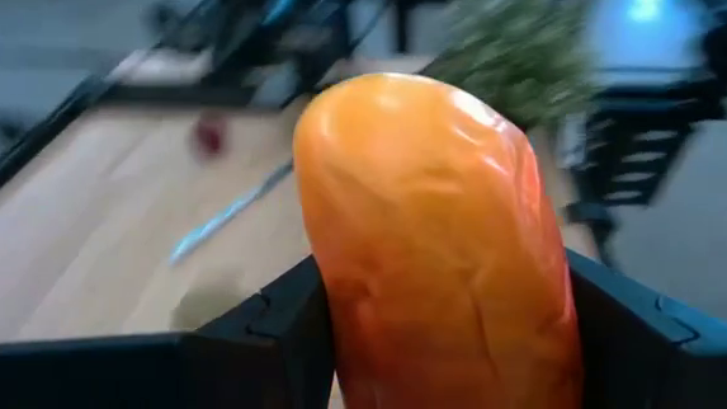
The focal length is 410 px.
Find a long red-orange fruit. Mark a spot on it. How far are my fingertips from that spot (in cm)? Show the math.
Where the fingertips would meet: pixel (444, 256), depth ≈ 11.0 cm
Long red-orange fruit: pixel (430, 217), depth ≈ 7.3 cm
Ahead = object depth - fingertip depth = 7.3 - 11.0 = -3.7 cm
Right of the fingertips ≈ -0.6 cm
Down from the fingertips ≈ -1.3 cm
Straight-line distance = sqrt(ahead^2 + right^2 + down^2) = sqrt((-3.7)^2 + (-0.6)^2 + (-1.3)^2) = 4.0 cm
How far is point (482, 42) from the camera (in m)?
0.41
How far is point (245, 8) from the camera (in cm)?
39.0
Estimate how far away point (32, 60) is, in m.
2.50
